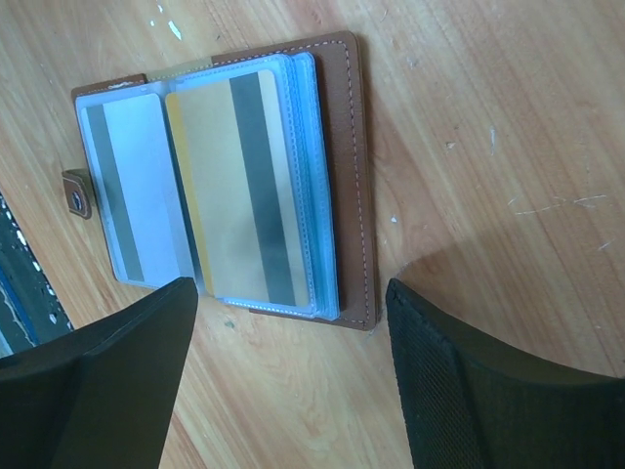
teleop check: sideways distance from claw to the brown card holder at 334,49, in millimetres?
16 millimetres right
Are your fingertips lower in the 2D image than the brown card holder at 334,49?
yes
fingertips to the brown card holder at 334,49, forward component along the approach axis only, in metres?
0.051 metres
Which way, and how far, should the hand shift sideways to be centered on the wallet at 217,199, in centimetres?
2.8 centimetres left
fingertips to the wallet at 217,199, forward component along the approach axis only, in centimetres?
3.5 centimetres
